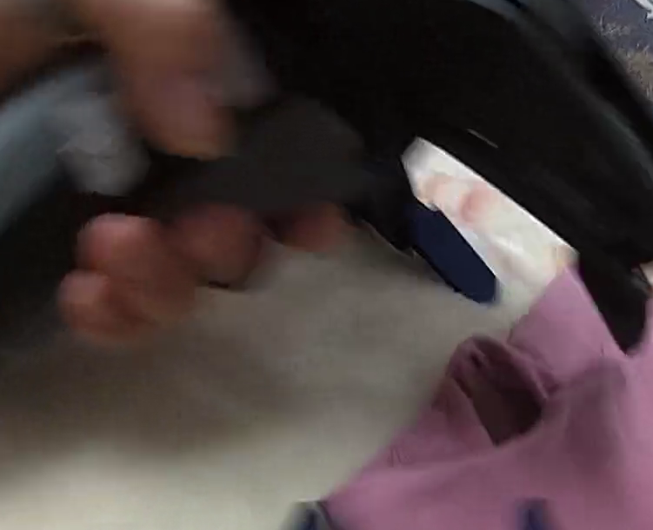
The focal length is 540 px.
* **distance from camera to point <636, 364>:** 20.7 cm
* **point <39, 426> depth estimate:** 11.7 cm
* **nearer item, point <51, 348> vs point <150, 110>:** point <150, 110>
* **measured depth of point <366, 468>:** 13.7 cm
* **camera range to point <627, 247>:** 11.5 cm
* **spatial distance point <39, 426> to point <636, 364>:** 23.0 cm
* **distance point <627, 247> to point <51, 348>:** 15.3 cm
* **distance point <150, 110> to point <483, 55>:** 6.0 cm
